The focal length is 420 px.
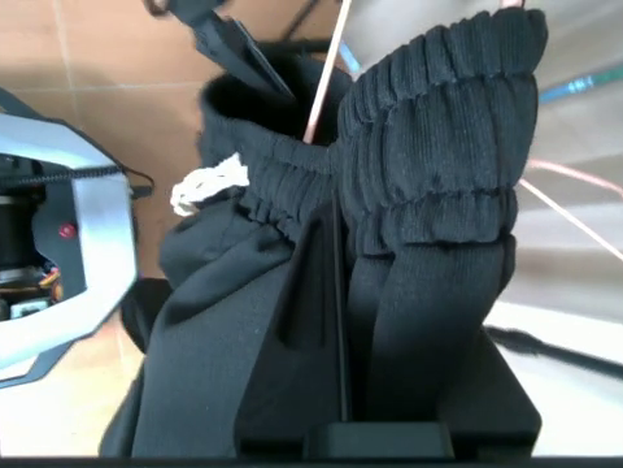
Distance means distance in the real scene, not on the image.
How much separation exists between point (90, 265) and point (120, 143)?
396 mm

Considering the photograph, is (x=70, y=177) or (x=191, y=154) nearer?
(x=70, y=177)

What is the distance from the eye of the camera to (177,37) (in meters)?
1.175

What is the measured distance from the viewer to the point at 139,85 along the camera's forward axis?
114.3 centimetres

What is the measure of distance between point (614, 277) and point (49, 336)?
1057 millimetres

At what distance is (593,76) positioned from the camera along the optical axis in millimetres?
615

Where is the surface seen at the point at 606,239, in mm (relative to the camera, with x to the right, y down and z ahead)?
(487, 10, 660)

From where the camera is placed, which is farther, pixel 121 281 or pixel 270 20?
pixel 270 20

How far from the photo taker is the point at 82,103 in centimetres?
109.1

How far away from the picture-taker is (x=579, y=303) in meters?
0.684

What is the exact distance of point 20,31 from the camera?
3.388 ft

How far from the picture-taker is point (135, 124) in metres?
1.142

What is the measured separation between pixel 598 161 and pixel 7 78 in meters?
1.289

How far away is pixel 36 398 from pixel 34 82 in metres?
0.789

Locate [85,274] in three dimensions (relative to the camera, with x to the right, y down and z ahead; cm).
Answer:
(-47.1, 8.6, 87.9)

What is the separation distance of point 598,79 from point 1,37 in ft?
4.192

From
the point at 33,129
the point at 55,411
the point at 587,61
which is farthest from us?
the point at 55,411

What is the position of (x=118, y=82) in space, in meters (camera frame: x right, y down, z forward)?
(-0.514, -0.404, 1.123)

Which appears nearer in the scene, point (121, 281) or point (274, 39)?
point (121, 281)

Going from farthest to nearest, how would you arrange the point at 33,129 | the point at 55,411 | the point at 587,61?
1. the point at 55,411
2. the point at 33,129
3. the point at 587,61

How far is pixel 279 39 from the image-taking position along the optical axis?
4.162 feet

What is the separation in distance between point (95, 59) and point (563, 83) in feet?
3.592

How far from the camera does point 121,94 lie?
112.6cm
